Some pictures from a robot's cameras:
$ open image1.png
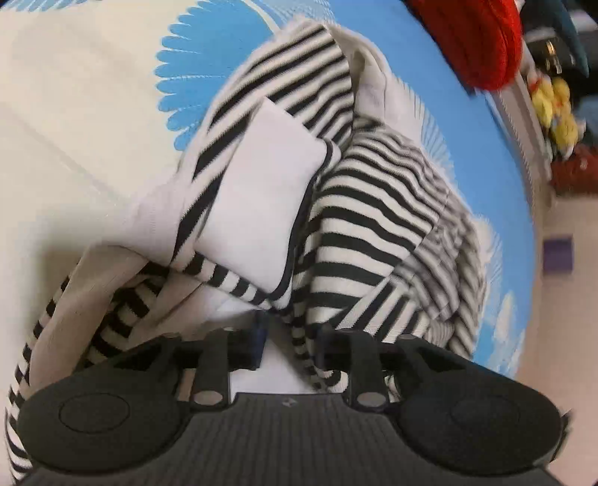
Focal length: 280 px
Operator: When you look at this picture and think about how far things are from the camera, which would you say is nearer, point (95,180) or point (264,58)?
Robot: Point (95,180)
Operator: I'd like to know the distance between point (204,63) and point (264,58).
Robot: About 42mm
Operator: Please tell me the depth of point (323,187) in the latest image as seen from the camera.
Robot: About 167mm
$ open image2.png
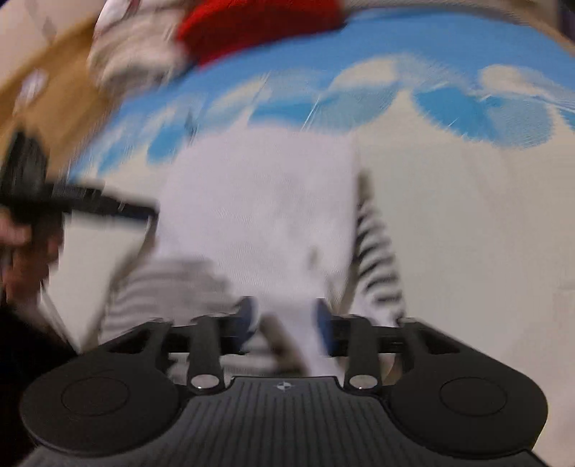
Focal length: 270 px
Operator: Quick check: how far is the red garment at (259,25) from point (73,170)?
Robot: About 890mm
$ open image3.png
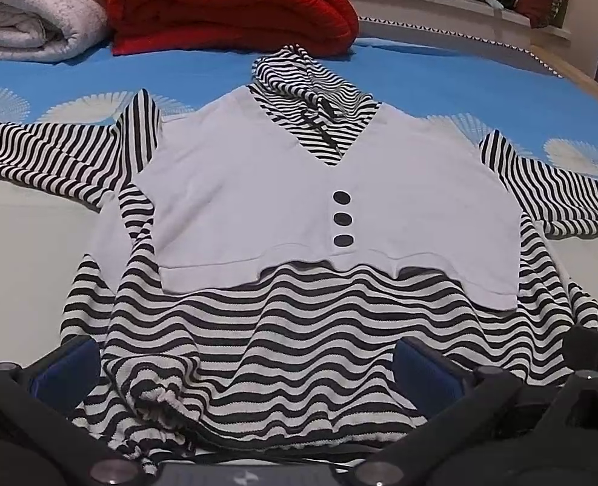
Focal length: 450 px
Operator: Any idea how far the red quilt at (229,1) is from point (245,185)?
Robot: About 576mm
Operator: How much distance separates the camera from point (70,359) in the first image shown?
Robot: About 93mm
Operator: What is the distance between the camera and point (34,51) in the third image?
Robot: About 852mm
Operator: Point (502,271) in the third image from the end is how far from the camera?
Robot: About 500mm
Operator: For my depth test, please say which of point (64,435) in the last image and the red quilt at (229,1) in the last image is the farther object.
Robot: The red quilt at (229,1) in the last image
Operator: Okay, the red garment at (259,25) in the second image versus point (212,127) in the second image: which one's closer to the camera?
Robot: Point (212,127) in the second image
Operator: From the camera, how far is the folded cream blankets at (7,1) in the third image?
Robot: About 768mm
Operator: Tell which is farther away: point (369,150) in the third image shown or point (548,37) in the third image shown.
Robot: Point (548,37) in the third image shown
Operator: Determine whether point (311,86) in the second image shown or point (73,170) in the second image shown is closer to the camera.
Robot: Point (311,86) in the second image shown
